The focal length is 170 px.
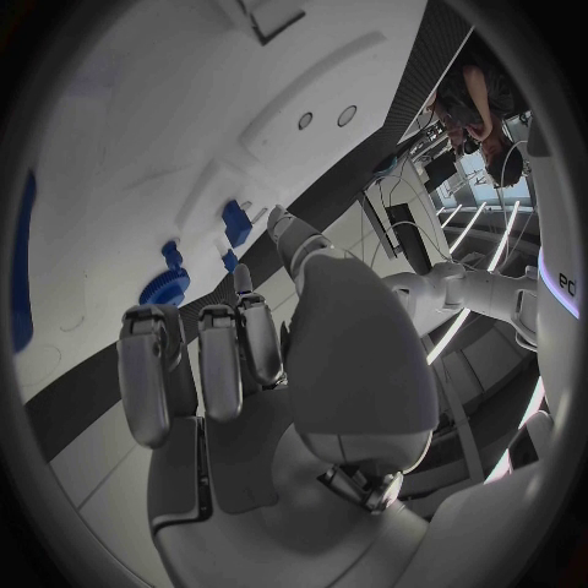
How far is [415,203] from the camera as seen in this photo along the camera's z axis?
961 millimetres

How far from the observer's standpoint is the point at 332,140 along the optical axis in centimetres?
13.8

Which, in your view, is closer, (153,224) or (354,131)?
(153,224)

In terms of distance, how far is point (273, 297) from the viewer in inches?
53.93

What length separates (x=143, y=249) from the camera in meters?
0.09

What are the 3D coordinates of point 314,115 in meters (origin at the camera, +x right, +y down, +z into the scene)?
(0.018, -0.103, 0.093)

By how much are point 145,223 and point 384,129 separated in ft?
1.10

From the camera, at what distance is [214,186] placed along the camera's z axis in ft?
0.33

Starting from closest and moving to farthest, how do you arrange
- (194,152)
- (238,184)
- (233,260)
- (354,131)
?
(194,152) < (238,184) < (354,131) < (233,260)

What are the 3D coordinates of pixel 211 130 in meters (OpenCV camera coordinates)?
(-0.041, -0.068, 0.064)

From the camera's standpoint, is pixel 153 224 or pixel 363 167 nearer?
pixel 153 224

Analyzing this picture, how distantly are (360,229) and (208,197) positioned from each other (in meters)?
1.32

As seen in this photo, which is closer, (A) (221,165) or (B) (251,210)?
(A) (221,165)

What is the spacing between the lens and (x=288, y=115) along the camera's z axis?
8.2 centimetres

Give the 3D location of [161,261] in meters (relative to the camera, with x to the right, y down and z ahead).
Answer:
(-0.115, -0.023, 0.121)

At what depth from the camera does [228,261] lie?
225 millimetres

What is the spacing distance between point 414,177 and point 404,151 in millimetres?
744

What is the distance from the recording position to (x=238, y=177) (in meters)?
0.11

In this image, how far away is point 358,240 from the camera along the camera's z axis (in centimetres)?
123.5

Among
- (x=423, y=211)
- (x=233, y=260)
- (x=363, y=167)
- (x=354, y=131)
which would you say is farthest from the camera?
(x=423, y=211)

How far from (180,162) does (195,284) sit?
0.628 ft

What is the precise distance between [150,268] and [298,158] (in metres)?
0.16

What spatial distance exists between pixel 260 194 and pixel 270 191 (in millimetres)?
14
